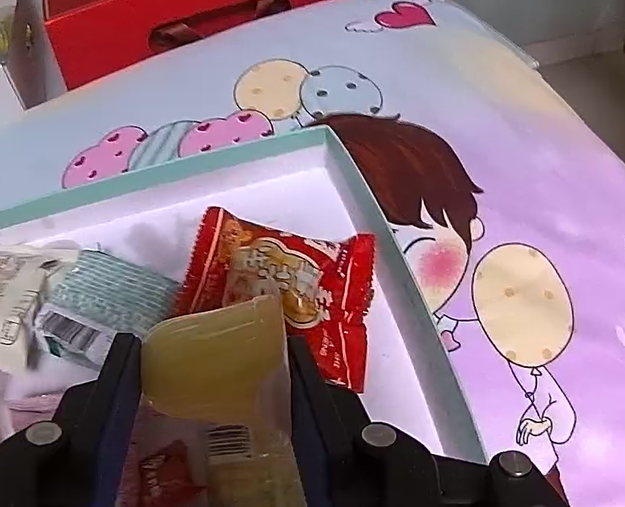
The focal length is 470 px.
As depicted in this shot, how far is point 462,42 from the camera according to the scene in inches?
13.67

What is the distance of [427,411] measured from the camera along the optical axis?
7.68 inches

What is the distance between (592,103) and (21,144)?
1332mm

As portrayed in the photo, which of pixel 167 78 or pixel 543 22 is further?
pixel 543 22

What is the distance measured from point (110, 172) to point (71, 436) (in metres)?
0.243

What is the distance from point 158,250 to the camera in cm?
24.3

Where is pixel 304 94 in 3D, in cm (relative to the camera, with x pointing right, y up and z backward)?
(-0.3, 10.9, -30.9)

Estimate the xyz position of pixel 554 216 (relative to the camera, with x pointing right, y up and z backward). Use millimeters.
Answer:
(145, 19, -250)

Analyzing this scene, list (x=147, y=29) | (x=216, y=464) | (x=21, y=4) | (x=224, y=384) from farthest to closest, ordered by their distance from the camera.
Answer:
(x=21, y=4), (x=147, y=29), (x=216, y=464), (x=224, y=384)

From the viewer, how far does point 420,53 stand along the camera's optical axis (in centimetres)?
33.8

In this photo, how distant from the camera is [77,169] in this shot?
0.285 metres

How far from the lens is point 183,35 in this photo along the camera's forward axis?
404 mm

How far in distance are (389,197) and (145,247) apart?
0.138 metres

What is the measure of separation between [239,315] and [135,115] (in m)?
0.261

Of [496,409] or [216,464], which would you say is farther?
[496,409]

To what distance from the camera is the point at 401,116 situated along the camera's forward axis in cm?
29.4

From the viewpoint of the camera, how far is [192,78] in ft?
1.104

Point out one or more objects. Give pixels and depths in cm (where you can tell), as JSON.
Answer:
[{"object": "pale yellow jelly cup", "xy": [205, 372], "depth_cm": 10.6}, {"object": "red packet", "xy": [289, 289]}]
